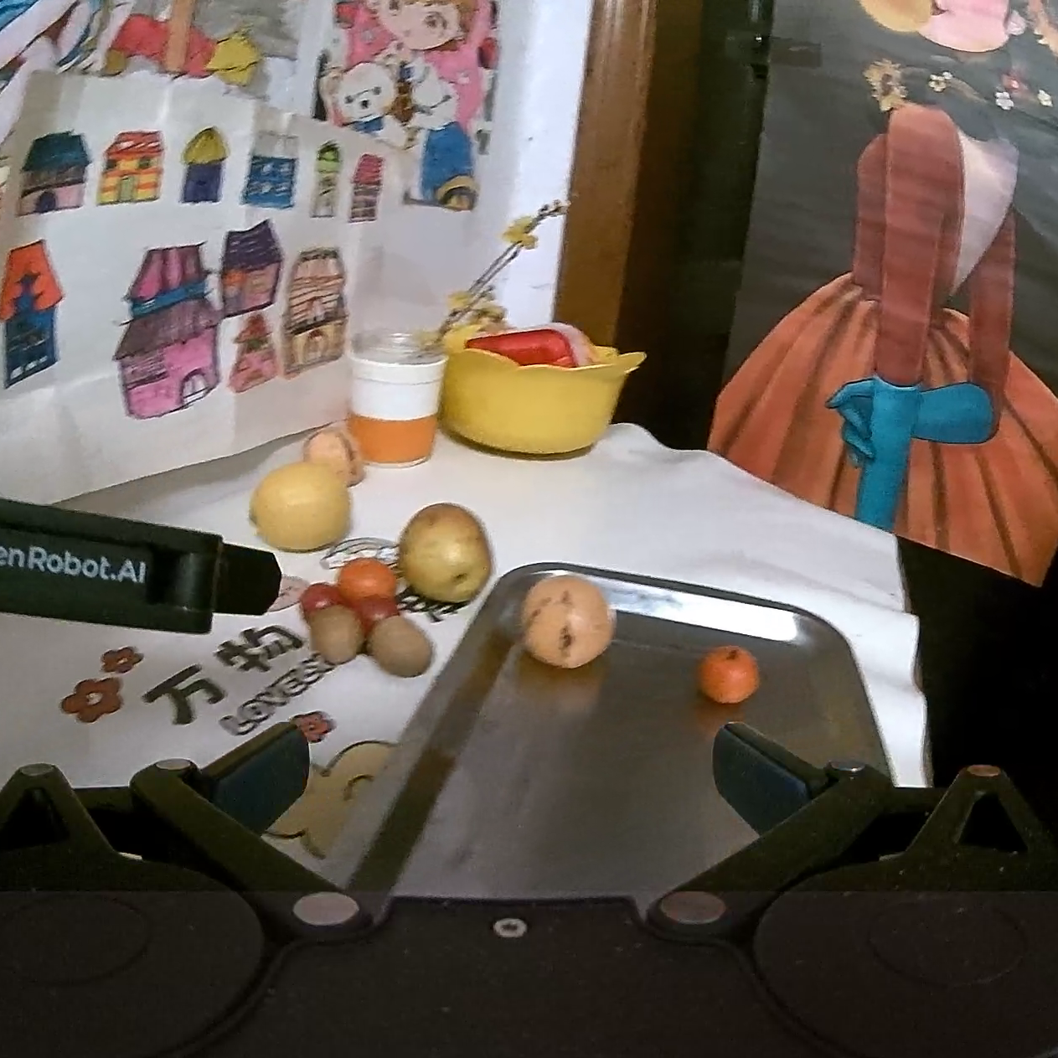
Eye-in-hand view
Do you know how wide the orange-and-white jar is?
A) 1.8 inches
B) 2.9 inches
C) 4.7 inches
-> B) 2.9 inches
I want to know how far the orange-and-white jar is from the camera.
A) 8.6 inches
B) 40.3 inches
C) 3.9 inches
D) 18.6 inches
-> D) 18.6 inches
Which one is more in the foreground, the metal tray or the small orange @ column 729, row 671?
A) the metal tray
B) the small orange
-> A) the metal tray
